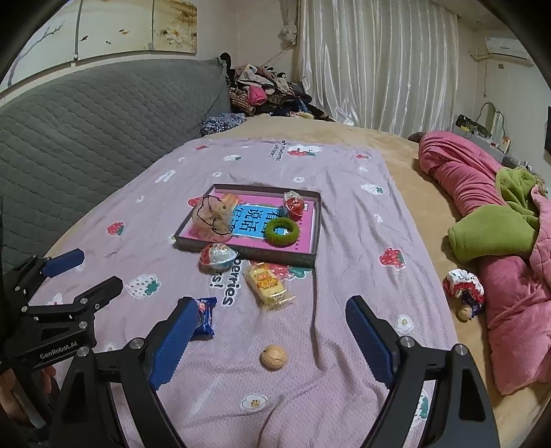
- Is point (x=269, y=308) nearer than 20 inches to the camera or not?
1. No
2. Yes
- 2. Yes
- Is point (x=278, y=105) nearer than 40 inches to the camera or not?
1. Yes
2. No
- 2. No
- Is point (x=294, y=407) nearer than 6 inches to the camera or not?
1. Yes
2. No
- 2. No
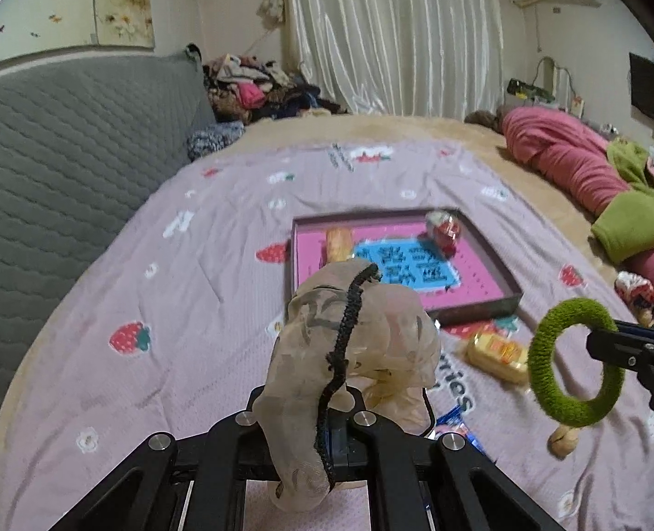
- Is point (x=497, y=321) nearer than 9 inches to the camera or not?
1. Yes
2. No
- 2. No
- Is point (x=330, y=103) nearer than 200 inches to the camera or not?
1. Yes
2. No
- 1. Yes
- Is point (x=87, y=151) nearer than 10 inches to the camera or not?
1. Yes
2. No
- 2. No
